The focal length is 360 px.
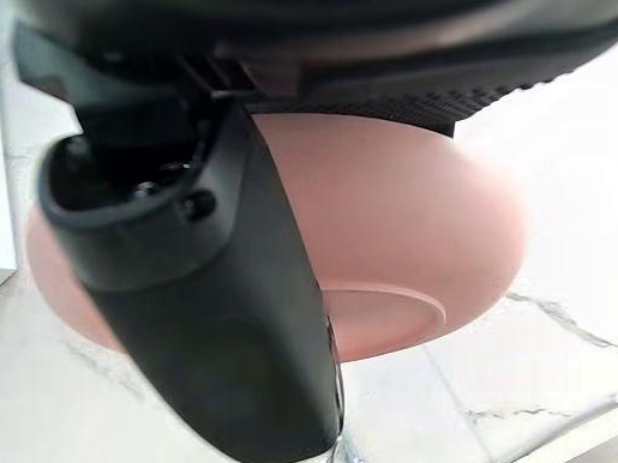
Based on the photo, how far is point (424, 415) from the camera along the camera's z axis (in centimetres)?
45.6

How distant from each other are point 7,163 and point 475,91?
120.4 centimetres

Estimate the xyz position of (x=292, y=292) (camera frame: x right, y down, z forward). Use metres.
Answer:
(-0.003, 0.012, 0.070)

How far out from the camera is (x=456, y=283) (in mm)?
106

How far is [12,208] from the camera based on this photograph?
92.6cm

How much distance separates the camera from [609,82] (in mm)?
438

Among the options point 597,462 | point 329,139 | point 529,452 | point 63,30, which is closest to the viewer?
point 63,30

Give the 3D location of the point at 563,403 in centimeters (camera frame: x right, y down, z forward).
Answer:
(28.9, 19.6, 39.2)

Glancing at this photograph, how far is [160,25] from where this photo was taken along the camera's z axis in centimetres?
4.6

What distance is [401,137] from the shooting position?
3.43 inches

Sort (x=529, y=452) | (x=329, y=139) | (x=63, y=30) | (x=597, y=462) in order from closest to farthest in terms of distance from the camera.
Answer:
1. (x=63, y=30)
2. (x=329, y=139)
3. (x=597, y=462)
4. (x=529, y=452)

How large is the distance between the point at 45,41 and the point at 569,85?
587mm

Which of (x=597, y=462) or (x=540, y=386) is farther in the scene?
(x=540, y=386)

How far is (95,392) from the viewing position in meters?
0.723

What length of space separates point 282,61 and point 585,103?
55.9 centimetres

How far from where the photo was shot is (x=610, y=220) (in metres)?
0.407

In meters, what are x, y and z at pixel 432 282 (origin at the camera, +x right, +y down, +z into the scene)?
(0.036, 0.015, 0.104)

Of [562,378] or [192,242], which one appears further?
[562,378]

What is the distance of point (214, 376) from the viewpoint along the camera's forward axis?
71 millimetres

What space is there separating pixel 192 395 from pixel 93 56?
0.060 meters

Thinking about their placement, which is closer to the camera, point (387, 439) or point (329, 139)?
point (329, 139)

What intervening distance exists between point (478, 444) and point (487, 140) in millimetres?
393
